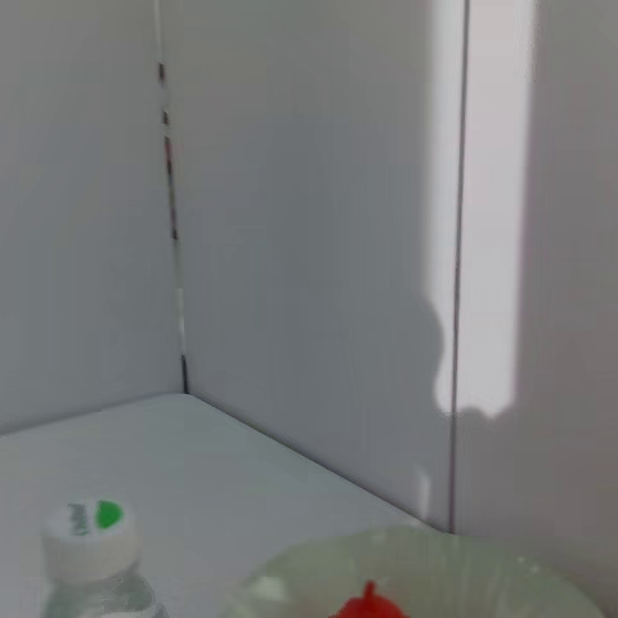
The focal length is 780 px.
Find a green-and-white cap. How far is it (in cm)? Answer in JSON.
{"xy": [89, 537], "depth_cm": 27.1}
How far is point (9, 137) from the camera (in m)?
0.719
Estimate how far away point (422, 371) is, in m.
0.599
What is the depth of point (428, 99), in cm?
54.1
